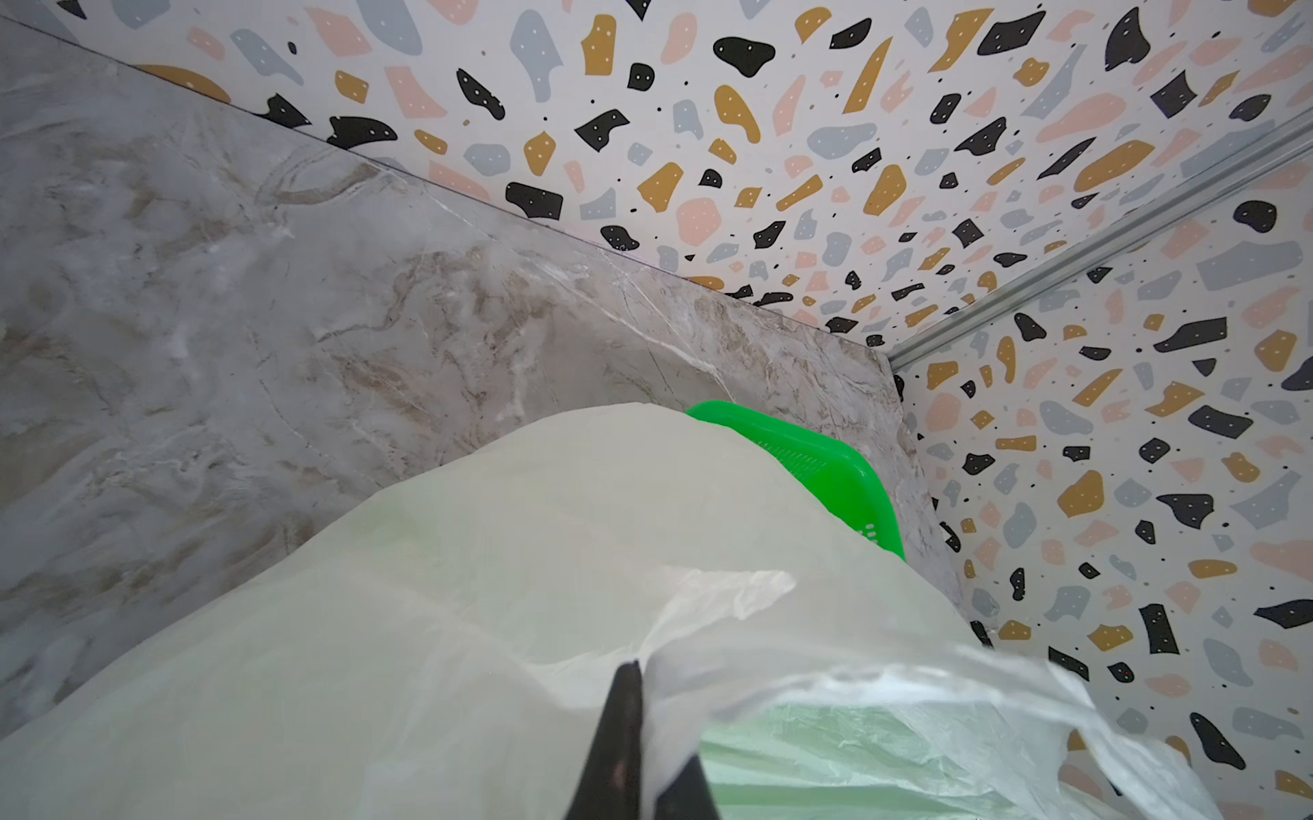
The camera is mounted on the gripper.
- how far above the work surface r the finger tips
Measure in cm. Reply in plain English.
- The drop is 25 cm.
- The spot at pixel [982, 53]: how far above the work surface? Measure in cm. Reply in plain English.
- Its height is 30 cm.
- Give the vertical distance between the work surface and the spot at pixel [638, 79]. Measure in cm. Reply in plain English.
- It's 15 cm up.
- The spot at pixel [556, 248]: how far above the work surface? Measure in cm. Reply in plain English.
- It's 0 cm up.
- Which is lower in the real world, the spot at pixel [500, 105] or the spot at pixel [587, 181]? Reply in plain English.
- The spot at pixel [587, 181] is lower.
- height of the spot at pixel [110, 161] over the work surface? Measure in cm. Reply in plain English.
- Its height is 0 cm.
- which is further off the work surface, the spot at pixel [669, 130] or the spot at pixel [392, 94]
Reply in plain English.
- It's the spot at pixel [669, 130].
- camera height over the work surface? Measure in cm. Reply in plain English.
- The camera is at 34 cm.
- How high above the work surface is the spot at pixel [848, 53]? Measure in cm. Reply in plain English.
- Its height is 24 cm.
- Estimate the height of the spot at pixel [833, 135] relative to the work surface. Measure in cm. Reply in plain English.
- It's 19 cm up.
